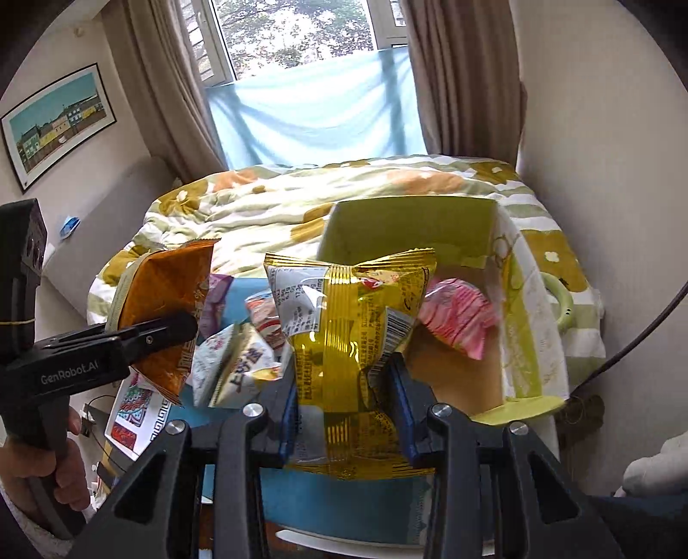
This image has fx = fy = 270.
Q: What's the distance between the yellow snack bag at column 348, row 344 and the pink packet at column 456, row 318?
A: 225 mm
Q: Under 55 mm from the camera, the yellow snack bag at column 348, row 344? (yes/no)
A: no
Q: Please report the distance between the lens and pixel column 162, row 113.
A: 983 mm
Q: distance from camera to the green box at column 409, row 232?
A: 393 mm
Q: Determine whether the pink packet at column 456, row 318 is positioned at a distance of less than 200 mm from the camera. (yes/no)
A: no
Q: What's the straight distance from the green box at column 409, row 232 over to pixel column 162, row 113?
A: 1622 mm
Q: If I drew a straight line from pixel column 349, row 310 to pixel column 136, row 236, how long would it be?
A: 1302 mm
